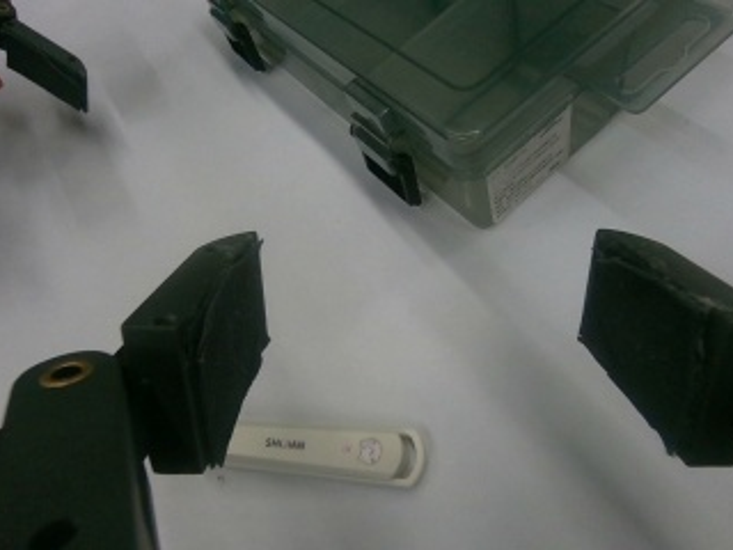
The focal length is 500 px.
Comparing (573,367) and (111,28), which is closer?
(573,367)

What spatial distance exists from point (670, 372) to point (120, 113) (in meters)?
0.279

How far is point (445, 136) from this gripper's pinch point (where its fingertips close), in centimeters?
5.0

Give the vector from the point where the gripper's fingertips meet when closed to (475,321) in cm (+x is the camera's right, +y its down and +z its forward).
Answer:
(2.0, 0.6, 4.0)

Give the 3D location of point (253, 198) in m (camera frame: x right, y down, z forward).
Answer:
(-0.046, -0.031, 0.206)

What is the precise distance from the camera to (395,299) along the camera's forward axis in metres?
0.164

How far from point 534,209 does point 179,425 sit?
0.427 ft

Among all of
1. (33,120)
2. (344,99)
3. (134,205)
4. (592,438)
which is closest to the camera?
(592,438)

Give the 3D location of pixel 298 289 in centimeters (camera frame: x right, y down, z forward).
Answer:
(-2.4, 0.5, 17.8)

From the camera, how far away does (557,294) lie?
0.147 meters

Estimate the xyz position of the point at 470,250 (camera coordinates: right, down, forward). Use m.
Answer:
(0.035, -0.008, 0.163)

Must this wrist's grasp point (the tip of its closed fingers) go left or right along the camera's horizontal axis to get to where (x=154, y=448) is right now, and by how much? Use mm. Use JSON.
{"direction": "left", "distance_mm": 46}

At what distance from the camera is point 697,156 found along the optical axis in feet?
0.507

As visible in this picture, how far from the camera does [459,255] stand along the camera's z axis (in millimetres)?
164

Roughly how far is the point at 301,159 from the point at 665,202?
0.136 m

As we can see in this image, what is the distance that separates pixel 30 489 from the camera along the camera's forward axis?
0.054m

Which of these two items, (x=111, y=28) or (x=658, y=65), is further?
(x=111, y=28)

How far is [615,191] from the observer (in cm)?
15.8

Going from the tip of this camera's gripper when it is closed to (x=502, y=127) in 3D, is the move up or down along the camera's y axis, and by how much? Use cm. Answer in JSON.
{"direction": "up", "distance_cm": 4.8}

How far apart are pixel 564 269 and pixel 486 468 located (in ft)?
0.209

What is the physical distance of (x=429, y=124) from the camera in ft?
0.444

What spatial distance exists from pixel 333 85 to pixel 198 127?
86 mm

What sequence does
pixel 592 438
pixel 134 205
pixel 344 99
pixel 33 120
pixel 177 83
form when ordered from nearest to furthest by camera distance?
pixel 592 438
pixel 344 99
pixel 134 205
pixel 177 83
pixel 33 120

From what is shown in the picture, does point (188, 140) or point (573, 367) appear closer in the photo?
point (573, 367)

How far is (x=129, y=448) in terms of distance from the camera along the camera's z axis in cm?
5.9

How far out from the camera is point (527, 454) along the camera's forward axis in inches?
5.10

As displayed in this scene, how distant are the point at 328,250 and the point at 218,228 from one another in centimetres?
5.3
